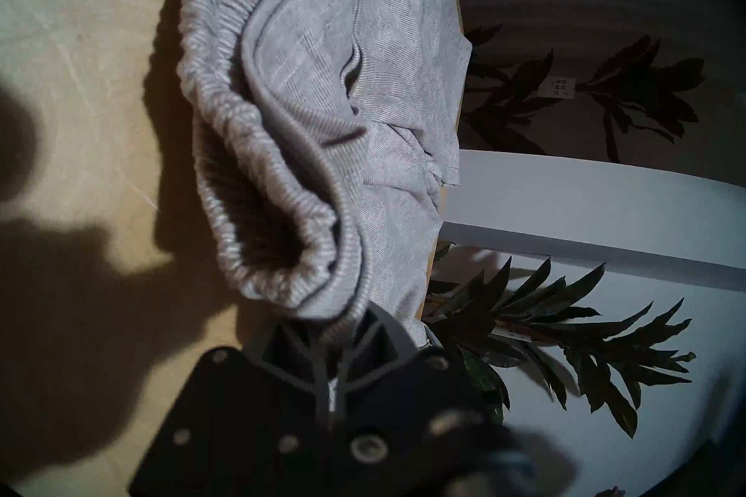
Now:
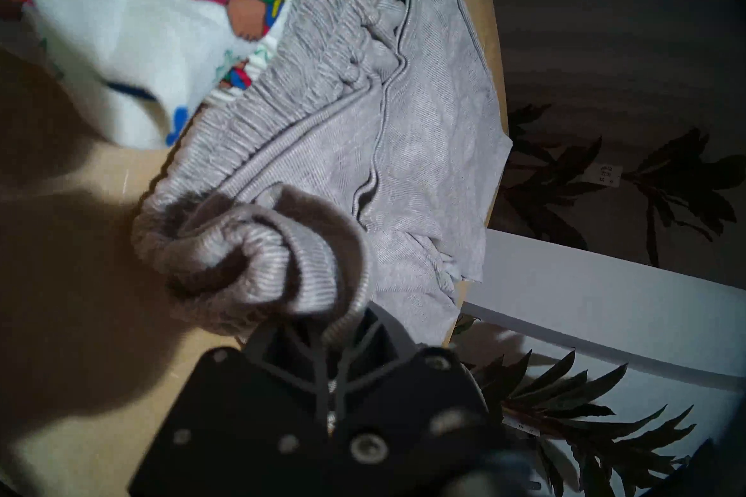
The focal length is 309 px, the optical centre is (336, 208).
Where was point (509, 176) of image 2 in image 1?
[467, 100]
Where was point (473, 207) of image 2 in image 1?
[445, 110]
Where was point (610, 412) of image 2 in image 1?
[595, 313]
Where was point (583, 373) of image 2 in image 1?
[561, 279]
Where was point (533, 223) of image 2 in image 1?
[495, 144]
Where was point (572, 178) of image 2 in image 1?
[528, 94]
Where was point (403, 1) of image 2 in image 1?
out of view
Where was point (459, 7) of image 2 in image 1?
out of view
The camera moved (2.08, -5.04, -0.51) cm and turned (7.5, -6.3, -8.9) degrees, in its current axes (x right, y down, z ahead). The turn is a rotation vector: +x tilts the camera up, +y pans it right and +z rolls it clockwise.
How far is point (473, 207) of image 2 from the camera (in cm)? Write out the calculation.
In image 1: (445, 110)
Lens distortion: small
Without the rotation = (445, 110) rotated by (-7.5, 6.3, 8.9) degrees = (492, 170)
Disparity in y = 170 - 207 = -37 px
Pixels from centre = 170 - 208 = -38 px
Depth = (focal length * move down - pixels from centre * move ahead) / disparity = (309 * (-5.04) - (-38) * (-0.51)) / (-37) = (-1557.36 - 19.38) / (-37) = -1576.74 / (-37) = 42.6 cm
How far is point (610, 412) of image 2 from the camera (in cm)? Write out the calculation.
In image 1: (595, 313)
Lens distortion: too large to triangulate
Depth by eye ≈ 75.9 cm
